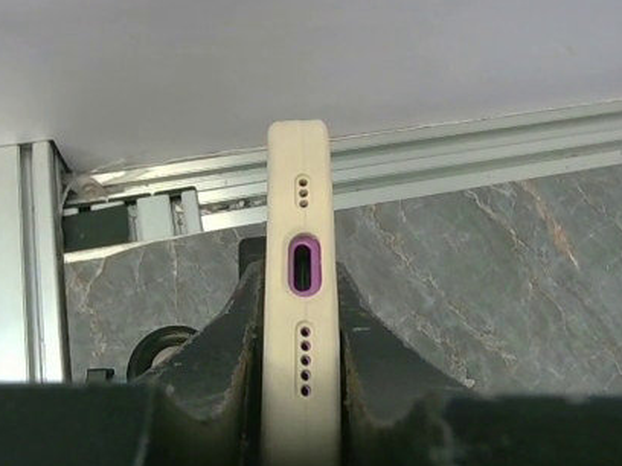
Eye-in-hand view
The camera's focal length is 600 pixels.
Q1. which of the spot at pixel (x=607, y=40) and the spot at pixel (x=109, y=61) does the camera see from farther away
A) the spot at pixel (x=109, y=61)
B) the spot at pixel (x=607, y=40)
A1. B

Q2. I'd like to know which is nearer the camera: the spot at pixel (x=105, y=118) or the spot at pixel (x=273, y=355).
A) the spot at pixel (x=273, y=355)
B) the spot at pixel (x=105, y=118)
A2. A

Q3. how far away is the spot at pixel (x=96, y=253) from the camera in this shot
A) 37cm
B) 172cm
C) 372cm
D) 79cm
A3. A

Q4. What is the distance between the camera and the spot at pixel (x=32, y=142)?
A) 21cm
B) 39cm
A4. B

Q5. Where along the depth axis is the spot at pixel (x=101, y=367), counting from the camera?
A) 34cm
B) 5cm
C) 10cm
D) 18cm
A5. A

